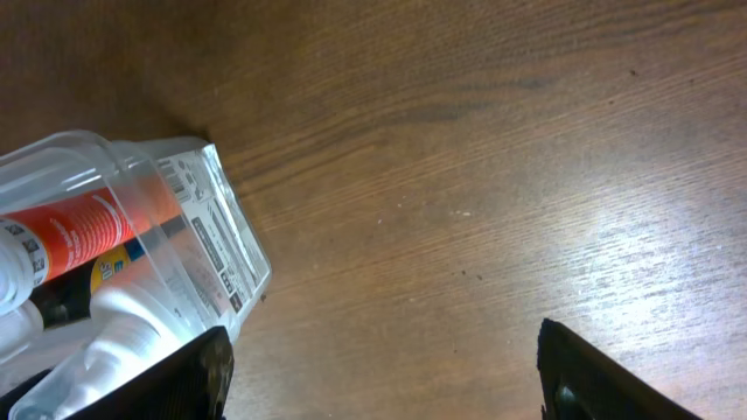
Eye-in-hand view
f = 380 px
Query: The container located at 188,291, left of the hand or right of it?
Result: left
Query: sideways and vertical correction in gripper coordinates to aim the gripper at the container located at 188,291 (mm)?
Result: left by 84 mm, down by 36 mm
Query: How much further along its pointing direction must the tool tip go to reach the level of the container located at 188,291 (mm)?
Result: 71 mm
